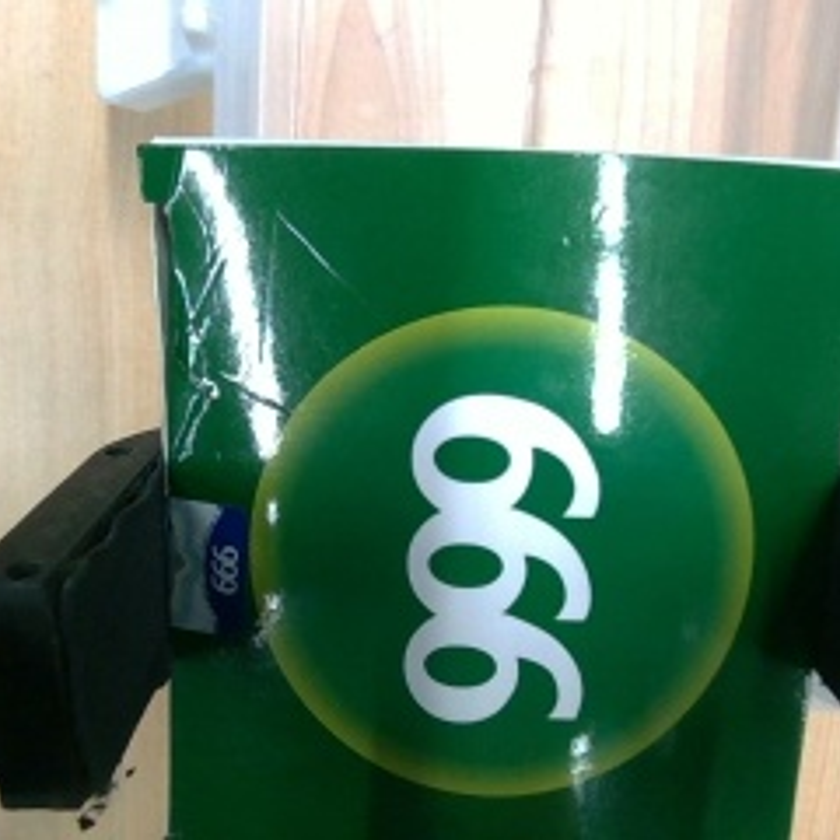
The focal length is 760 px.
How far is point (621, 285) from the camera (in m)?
0.077
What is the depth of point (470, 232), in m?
0.077
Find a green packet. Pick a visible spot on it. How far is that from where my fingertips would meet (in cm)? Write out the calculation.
Where the fingertips would meet: at (472, 463), depth ≈ 11.2 cm
Green packet: at (509, 344), depth ≈ 7.8 cm
Forward = object depth − fingertip depth = 7.8 − 11.2 = -3.4 cm
Right of the fingertips ≈ 0.1 cm
Down from the fingertips ≈ -1.4 cm
Total distance = √(forward² + right² + down²) = √((-3.4)² + 0.1² + (-1.4)²) = 3.7 cm
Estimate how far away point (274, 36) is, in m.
0.231
